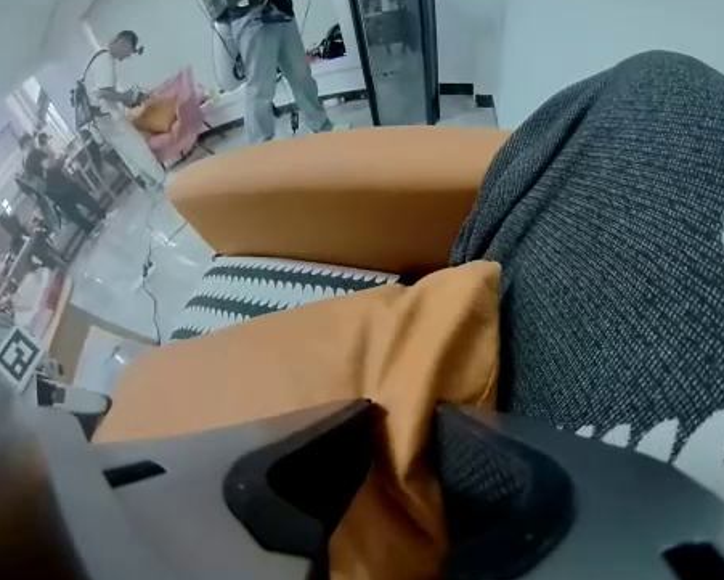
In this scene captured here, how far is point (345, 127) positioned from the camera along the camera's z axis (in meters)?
1.52

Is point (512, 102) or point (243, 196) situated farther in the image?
point (512, 102)

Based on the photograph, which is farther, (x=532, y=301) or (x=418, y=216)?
(x=418, y=216)

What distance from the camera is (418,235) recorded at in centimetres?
27.2

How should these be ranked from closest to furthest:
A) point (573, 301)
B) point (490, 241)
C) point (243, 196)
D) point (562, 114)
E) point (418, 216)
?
1. point (573, 301)
2. point (562, 114)
3. point (490, 241)
4. point (418, 216)
5. point (243, 196)

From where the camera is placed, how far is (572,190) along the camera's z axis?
4.11 inches

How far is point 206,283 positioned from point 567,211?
542mm

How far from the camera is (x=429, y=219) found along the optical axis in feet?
0.80

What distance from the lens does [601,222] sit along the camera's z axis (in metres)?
0.08

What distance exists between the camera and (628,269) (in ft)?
0.20

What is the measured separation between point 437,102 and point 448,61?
71.8cm

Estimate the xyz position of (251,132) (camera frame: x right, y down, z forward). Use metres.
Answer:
(-0.742, -0.988, 1.364)

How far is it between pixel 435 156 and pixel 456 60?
187.9cm

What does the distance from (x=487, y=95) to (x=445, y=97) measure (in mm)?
374

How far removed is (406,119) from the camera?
1.14 m

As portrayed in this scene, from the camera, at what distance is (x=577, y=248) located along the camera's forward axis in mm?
95

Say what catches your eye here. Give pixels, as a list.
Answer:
- pillow (294, 341)

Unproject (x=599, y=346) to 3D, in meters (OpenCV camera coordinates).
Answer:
(0.097, 0.025, 0.070)
